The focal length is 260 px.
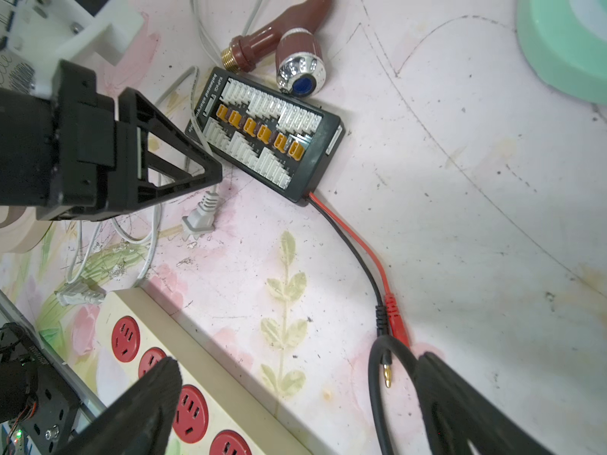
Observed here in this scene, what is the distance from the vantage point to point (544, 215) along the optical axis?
0.151 meters

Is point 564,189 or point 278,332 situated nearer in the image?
point 564,189

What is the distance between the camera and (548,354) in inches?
5.69

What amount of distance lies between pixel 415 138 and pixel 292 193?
0.094m

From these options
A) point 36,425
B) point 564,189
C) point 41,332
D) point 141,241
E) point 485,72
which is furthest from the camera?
point 41,332

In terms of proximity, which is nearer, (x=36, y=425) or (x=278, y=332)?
(x=278, y=332)

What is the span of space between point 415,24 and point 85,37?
22.2cm

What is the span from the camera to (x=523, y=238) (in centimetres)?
15.3

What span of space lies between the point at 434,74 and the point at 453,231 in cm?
10.4

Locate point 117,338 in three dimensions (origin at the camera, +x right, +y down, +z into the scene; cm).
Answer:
(-17.2, 9.6, 23.1)

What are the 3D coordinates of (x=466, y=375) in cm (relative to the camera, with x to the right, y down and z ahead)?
(9.6, 8.2, 15.7)

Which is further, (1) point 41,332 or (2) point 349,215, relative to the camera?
(1) point 41,332

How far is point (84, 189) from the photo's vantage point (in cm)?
11.6

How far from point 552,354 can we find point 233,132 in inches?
10.21

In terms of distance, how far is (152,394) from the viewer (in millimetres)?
78

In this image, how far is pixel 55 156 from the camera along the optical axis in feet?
0.408

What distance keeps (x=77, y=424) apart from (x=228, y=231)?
0.928 feet

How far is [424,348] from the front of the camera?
16.7 cm

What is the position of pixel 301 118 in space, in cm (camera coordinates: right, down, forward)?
(-0.2, -7.9, 19.7)

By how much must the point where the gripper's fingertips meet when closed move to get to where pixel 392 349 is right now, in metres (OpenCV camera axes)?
(0.055, 0.018, 0.057)

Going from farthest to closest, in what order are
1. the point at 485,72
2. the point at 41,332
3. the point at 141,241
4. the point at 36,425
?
the point at 41,332 > the point at 36,425 > the point at 141,241 > the point at 485,72

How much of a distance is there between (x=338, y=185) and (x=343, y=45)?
11.0cm

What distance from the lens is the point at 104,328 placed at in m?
0.244

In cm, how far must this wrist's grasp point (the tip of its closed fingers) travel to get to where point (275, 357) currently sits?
11.9

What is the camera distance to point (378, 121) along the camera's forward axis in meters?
0.192

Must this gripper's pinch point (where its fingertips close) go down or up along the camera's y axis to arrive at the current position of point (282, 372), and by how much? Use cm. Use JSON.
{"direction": "down", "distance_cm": 5.6}

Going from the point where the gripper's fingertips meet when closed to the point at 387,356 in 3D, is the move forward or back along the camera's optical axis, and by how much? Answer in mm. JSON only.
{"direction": "forward", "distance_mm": 72}
